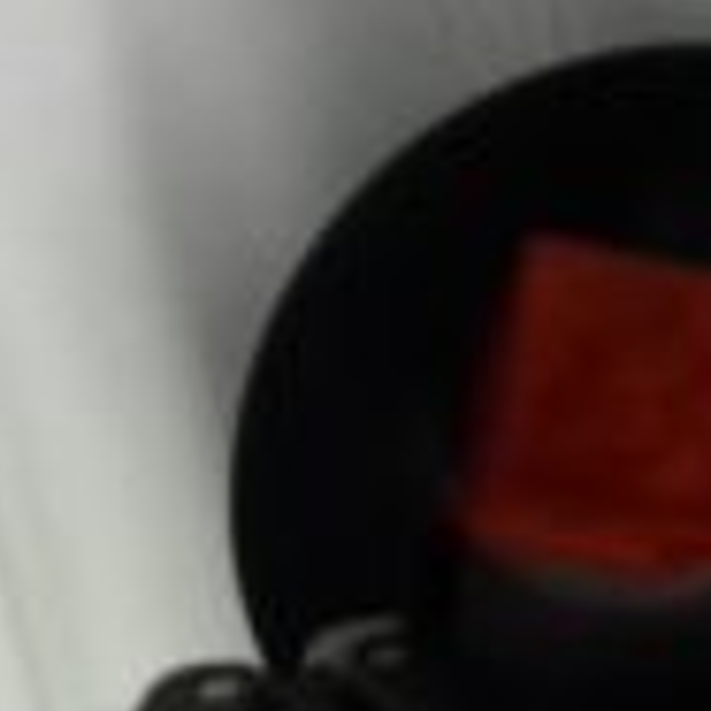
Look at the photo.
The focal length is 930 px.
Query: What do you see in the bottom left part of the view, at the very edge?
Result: Dark parts of the gripper
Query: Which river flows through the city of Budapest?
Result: The Danube flows through Budapest.
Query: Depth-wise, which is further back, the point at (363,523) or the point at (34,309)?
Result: The point at (34,309) is more distant.
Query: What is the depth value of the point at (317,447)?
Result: That's 19.6 cm.
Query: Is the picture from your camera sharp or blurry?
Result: Blurry and rather dark
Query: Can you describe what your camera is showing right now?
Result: A red, block-shaped object sits in a round black dish on a pale, cloth-like surface, with dark gripper parts at the bottom edge.
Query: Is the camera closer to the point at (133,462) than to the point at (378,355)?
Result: No
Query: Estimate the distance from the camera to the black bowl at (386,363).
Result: Approximately 20.4 cm.
